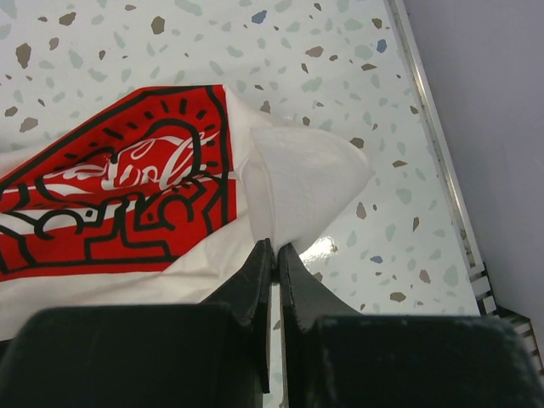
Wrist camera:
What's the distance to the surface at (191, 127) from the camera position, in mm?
about 325 mm
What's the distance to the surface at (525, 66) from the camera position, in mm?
about 313 mm
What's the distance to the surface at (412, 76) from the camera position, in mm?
about 404 mm
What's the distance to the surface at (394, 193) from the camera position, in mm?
about 406 mm
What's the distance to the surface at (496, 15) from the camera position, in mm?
about 321 mm
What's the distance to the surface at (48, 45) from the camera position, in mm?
about 346 mm
